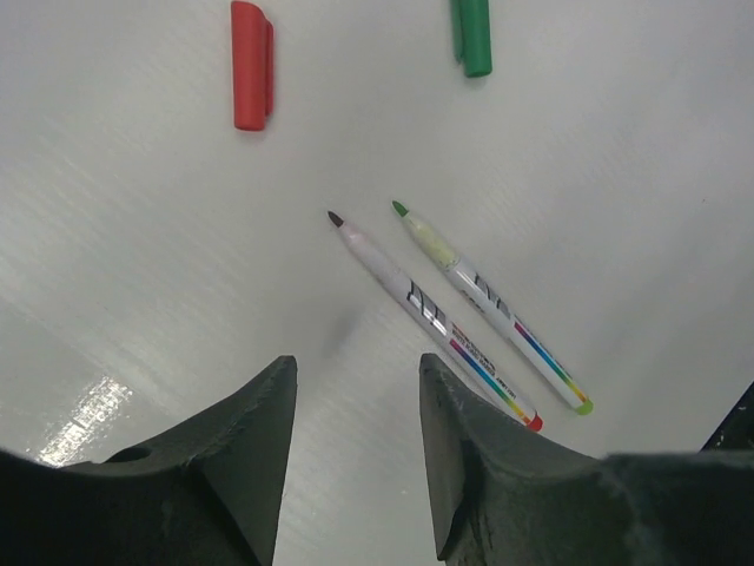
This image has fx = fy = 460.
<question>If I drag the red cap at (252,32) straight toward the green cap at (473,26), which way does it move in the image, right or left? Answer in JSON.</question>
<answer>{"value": "right"}</answer>
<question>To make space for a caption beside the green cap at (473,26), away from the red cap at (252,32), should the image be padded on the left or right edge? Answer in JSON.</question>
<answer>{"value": "right"}</answer>
